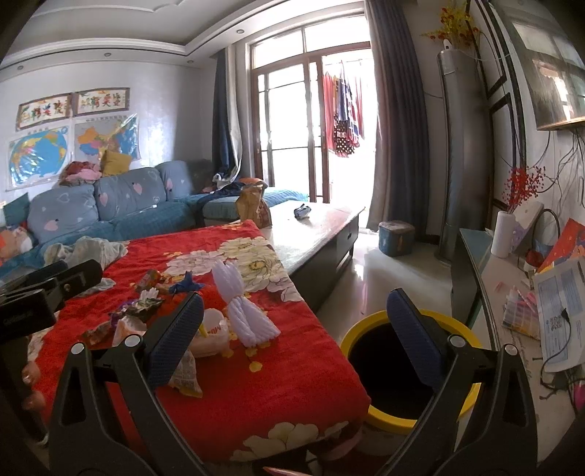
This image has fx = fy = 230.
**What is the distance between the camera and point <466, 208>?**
140 cm.

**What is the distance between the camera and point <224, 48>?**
242 cm.

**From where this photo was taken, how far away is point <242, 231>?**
76 cm.

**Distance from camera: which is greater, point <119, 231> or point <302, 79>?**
Point <302, 79>.

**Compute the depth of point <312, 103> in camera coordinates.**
240 cm.

